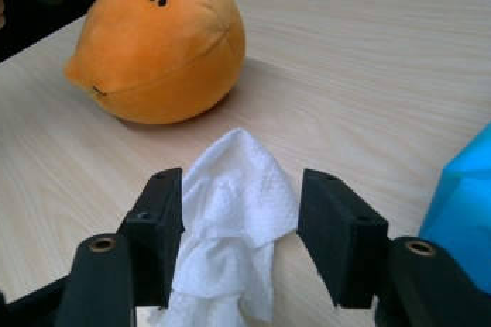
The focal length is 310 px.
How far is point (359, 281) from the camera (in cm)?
7.4
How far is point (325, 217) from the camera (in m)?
0.086
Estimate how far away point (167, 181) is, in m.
0.095
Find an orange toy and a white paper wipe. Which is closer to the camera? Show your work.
Orange toy: at (154, 64), depth ≈ 21.0 cm
White paper wipe: at (239, 200), depth ≈ 17.9 cm
Comparison: 17.9 < 21.0
Answer: white paper wipe
